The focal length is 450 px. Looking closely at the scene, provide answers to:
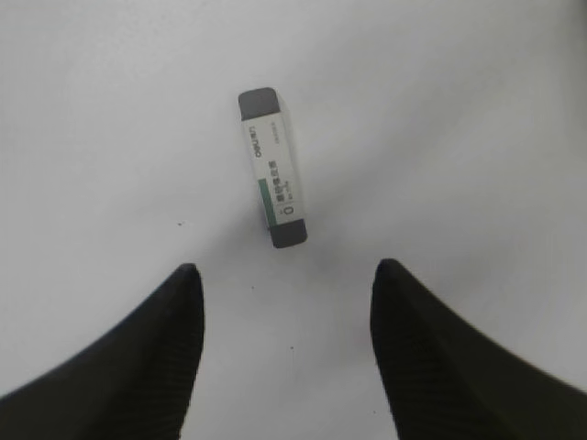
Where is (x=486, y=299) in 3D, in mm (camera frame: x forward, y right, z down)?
(218, 92, 46)

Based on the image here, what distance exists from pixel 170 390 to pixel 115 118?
0.124 m

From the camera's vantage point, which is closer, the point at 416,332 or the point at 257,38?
the point at 416,332

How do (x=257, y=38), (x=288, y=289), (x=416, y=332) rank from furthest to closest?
(x=288, y=289)
(x=257, y=38)
(x=416, y=332)

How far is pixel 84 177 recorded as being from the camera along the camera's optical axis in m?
0.186

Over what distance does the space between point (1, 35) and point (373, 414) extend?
236mm

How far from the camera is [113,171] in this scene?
0.610 ft

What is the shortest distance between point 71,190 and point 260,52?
96 millimetres

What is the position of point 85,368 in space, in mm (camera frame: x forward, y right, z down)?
(72, -33, 26)

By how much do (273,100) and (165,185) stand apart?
0.190ft

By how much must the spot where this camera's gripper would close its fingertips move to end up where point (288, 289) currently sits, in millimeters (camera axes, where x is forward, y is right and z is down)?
(87, -2, 14)

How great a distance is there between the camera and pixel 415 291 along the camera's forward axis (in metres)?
0.100

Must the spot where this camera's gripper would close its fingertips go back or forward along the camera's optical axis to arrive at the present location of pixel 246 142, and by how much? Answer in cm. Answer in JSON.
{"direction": "forward", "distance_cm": 6.6}

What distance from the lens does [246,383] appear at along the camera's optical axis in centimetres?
22.0

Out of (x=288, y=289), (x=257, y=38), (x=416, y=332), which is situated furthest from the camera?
(x=288, y=289)

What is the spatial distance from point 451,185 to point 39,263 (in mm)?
182

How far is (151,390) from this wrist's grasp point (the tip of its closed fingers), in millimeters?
49

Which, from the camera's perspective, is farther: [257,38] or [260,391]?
[260,391]

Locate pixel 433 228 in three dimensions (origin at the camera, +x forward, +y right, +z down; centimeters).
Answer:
(20.5, 6.3, 1.2)

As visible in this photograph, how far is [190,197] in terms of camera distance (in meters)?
0.192

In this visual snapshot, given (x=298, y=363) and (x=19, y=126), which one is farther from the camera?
(x=298, y=363)

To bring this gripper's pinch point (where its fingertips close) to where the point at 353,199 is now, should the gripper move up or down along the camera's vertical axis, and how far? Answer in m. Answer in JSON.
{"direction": "up", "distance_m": 0.027}

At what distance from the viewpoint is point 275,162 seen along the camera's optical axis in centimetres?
18.1

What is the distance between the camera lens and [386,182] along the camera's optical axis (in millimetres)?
197

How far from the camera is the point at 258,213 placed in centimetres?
19.6

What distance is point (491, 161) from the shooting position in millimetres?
198

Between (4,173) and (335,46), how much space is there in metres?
0.142
